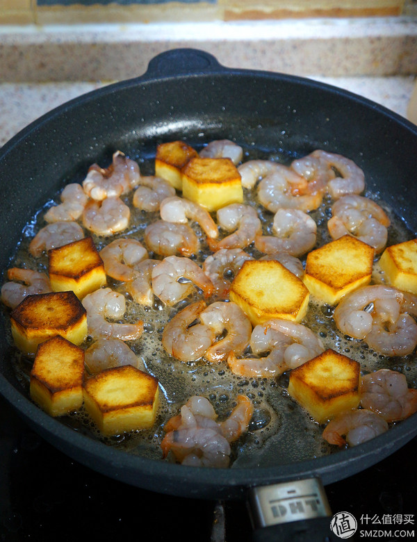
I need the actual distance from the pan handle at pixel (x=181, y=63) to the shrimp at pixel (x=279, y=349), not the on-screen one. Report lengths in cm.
24.8 centimetres
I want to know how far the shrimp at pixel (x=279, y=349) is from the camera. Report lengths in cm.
48.7 centimetres
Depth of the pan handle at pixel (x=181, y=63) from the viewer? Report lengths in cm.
62.4 centimetres
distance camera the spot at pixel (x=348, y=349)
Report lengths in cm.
50.0 centimetres
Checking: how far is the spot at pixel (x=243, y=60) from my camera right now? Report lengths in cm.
72.3 centimetres
